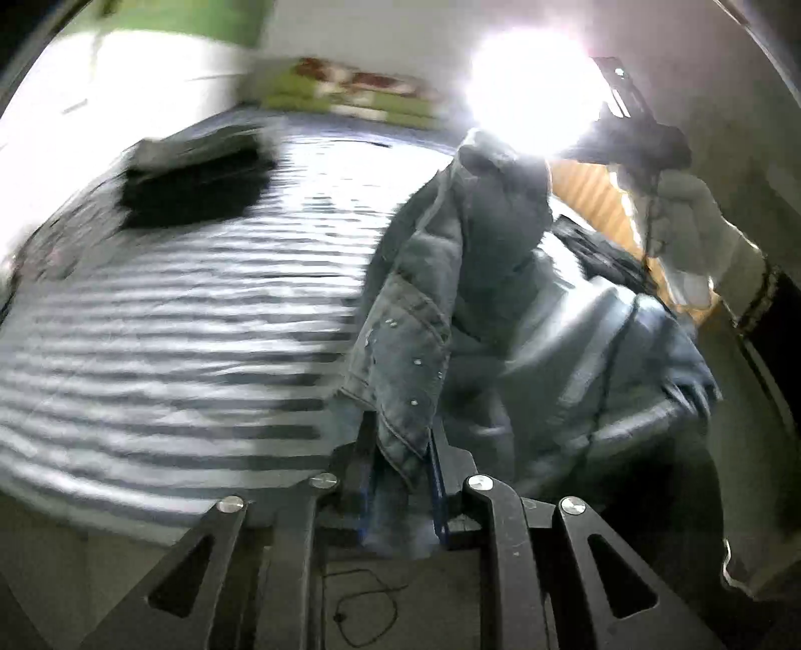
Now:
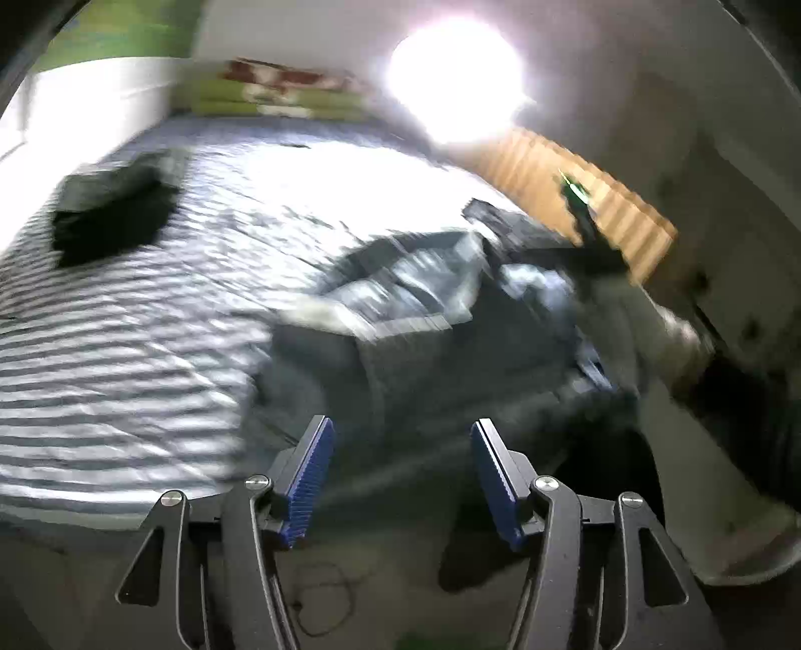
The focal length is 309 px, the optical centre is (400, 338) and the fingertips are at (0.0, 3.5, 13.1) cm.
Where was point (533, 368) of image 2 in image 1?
[634, 388]
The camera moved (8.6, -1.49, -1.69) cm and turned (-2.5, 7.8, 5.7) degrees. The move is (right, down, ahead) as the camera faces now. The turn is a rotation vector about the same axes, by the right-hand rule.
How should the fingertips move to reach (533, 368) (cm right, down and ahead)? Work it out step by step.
Match in image 1: (634, 388)
Lens distortion: too large to triangulate
Estimated depth ≈ 34.6 cm
Right of the camera ≈ 16.0 cm
Down from the camera ≈ 3.6 cm
From the fingertips = (right, down, depth) − fingertips = (16.0, 3.6, 34.6) − (0.0, 3.5, 13.1) = (16.0, 0.1, 21.5) cm
Would closing now pinch that exact spot? no
